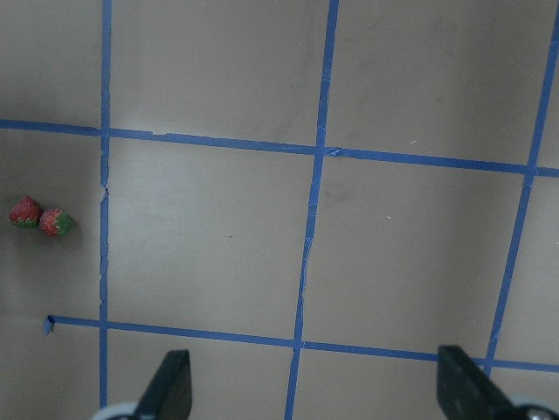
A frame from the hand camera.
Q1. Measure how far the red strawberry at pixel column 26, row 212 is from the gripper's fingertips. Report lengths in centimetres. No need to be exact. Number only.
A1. 43

